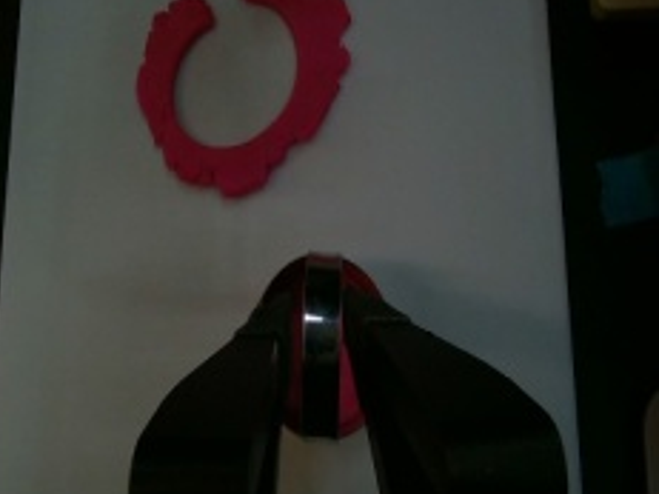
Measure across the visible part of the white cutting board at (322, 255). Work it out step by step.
Actual span ≈ 26.5 cm
Endpoints: (4, 255), (563, 255)
Span in the image = 563 - 4 = 559 px
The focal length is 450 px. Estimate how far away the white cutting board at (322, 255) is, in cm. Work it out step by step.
Depth = focal length * actual span / span in the image = 450 * 26.5 / 559 = 21.3 cm
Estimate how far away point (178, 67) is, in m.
0.224
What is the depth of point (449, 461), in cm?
7.0
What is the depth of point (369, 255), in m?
0.205
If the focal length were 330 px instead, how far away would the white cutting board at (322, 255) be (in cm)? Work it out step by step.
Depth = focal length * actual span / span in the image = 330 * 26.5 / 559 = 15.6 cm
